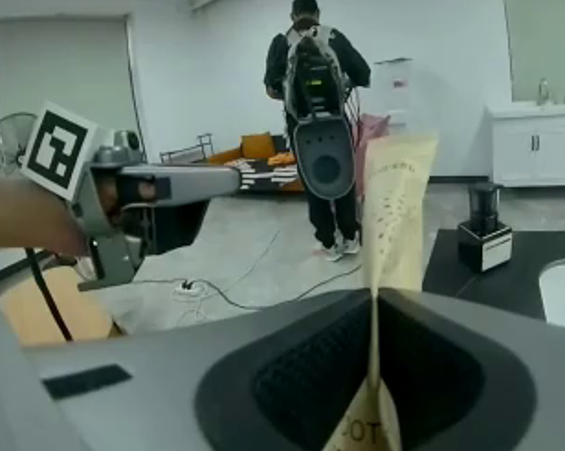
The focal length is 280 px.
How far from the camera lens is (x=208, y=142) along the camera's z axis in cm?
436.0

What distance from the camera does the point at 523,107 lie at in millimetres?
1635

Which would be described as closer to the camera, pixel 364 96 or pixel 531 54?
pixel 531 54

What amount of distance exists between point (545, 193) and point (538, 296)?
2404 millimetres

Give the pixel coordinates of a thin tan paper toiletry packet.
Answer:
(389, 219)

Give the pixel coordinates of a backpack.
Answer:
[314, 120]

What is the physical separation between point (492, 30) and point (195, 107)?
405.4 cm

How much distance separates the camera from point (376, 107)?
236.8 cm

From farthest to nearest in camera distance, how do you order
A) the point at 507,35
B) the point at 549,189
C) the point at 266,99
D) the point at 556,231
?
the point at 266,99 > the point at 549,189 > the point at 507,35 > the point at 556,231

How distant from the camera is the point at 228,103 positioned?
12.738ft

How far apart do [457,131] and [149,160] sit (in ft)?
12.914

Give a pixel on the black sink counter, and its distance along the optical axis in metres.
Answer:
(553, 248), 0.349 metres

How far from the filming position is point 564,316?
0.826 ft

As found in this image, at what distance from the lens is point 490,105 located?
187.3cm

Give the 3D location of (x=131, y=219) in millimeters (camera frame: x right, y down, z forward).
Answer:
(-148, -1, 275)

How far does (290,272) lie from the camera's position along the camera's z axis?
6.313 feet

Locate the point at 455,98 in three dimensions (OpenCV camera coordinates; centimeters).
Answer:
(160.3, -116.6, 204.9)

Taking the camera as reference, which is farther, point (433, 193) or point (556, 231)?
point (433, 193)

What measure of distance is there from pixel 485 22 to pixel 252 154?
3.262 m

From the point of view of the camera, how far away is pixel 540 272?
0.325m
